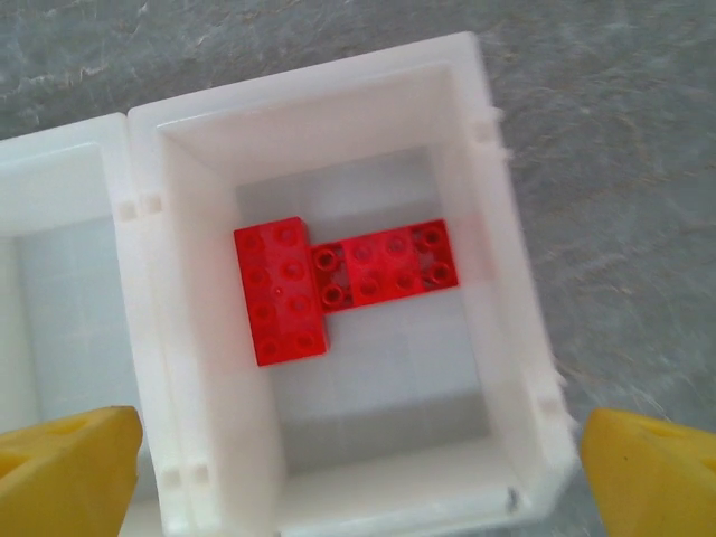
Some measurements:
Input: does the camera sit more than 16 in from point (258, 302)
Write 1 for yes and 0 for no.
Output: 0
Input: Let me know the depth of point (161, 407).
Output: About 13.8 cm from the camera.
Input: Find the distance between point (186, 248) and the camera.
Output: About 14.8 cm from the camera.
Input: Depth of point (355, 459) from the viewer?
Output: It's about 20.9 cm away.
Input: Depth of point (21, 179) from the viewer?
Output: 16.8 cm from the camera.
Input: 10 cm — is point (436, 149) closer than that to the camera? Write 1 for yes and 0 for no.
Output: 0
